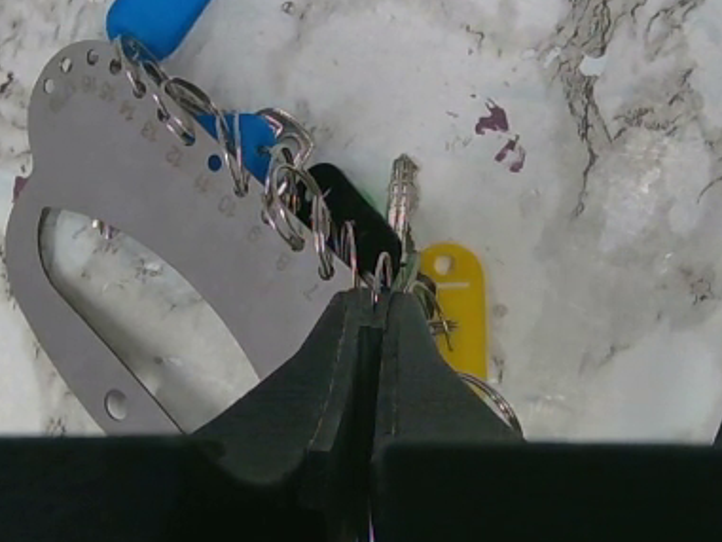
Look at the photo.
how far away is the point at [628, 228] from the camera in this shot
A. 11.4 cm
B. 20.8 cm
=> B
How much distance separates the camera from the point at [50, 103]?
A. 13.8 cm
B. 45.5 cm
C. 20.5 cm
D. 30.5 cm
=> C
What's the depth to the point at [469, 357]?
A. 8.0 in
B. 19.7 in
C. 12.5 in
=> A
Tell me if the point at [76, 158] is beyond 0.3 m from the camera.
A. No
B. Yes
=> A
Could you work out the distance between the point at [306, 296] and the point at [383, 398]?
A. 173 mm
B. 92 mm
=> B
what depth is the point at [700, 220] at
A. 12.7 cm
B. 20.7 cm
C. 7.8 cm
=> B
